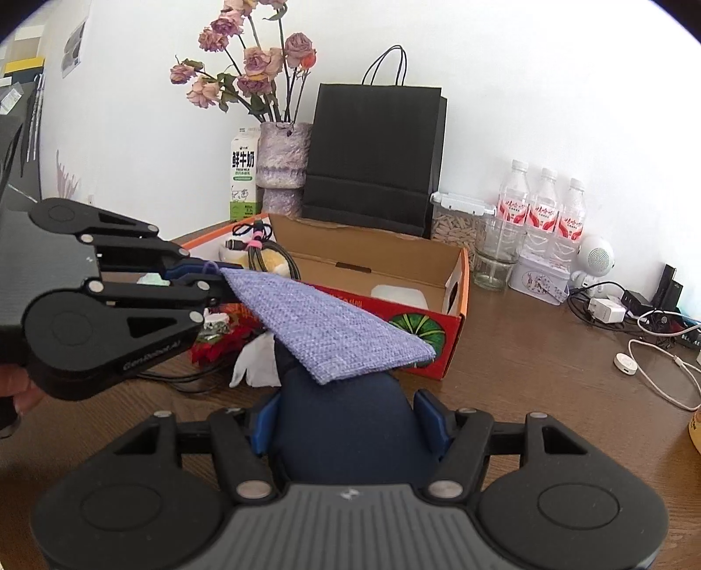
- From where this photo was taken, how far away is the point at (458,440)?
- Somewhere near 3.0 inches.
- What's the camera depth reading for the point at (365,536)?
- The point at (365,536) sits about 1.7 inches away.
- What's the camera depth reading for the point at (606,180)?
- About 18.6 inches from the camera.
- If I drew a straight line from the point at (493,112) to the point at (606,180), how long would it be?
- Somewhere around 10.8 inches.
